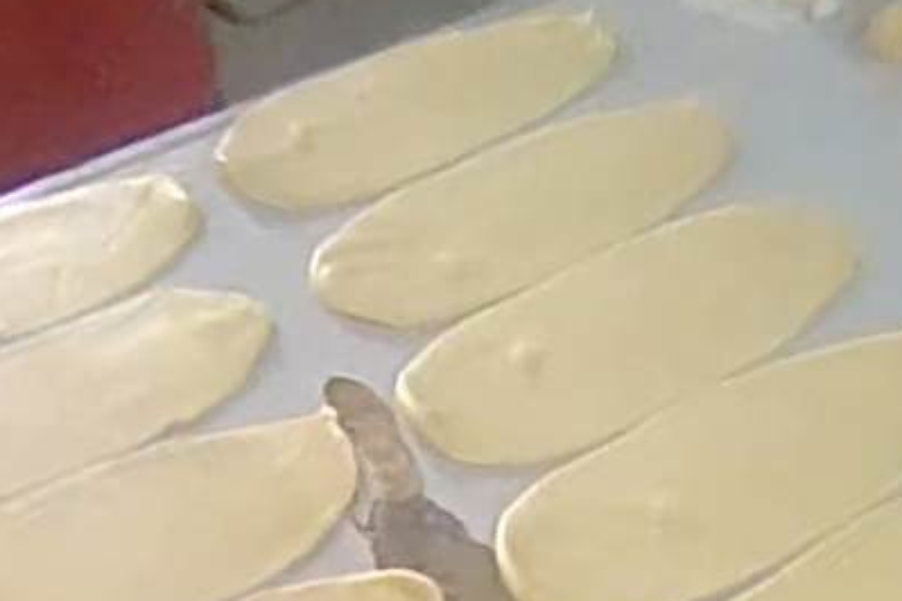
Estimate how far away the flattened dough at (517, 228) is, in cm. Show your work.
Endpoints: (322, 302), (719, 118)
Real size ≈ 20.8 cm
Size in the image = sqrt((719 - 322)^2 + (302 - 118)^2) = 438 px
Focal length ≈ 1520 px
Depth = focal length * real size / size in the image = 1520 * 20.8 / 438 = 72.2 cm
